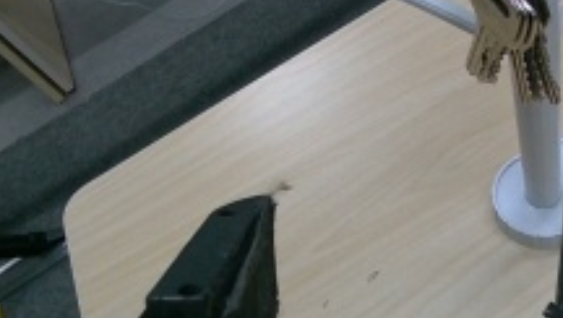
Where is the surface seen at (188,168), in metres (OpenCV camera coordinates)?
(-0.068, 0.008, 0.445)

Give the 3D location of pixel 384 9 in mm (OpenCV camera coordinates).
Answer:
(85, -122, 461)

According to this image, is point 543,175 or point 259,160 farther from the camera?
point 259,160

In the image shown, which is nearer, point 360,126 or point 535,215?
point 535,215

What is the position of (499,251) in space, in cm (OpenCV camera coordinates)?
(12.6, 5.3, 30.9)

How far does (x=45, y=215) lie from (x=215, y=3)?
740 millimetres

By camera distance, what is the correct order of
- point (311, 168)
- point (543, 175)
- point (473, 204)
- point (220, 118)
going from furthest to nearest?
point (220, 118)
point (311, 168)
point (473, 204)
point (543, 175)

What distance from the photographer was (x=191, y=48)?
163.6cm

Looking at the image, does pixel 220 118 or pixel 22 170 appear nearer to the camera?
pixel 220 118

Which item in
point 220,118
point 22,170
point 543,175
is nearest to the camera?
point 543,175

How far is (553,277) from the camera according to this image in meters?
0.287

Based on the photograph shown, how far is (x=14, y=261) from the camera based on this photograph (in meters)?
1.401

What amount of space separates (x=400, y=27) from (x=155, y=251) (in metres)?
0.250

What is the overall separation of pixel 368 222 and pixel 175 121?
1.187 m

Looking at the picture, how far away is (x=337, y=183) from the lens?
1.249 ft

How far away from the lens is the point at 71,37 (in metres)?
1.897

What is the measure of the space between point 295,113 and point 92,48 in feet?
5.011

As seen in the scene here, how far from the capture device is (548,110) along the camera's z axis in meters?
0.237

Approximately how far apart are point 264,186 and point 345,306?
0.113 m

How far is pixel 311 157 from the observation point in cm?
40.2

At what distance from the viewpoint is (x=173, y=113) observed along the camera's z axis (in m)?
1.512

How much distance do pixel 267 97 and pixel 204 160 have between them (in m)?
0.069

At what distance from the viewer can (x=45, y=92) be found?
1700mm
